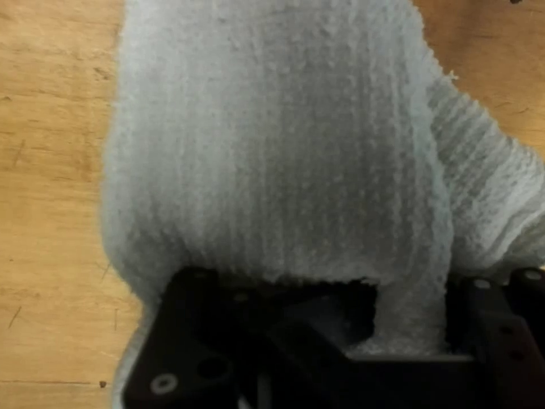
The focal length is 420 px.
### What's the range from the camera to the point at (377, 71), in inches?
4.9 inches

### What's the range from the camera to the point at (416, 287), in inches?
5.0 inches

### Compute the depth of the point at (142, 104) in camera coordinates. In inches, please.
5.4 inches

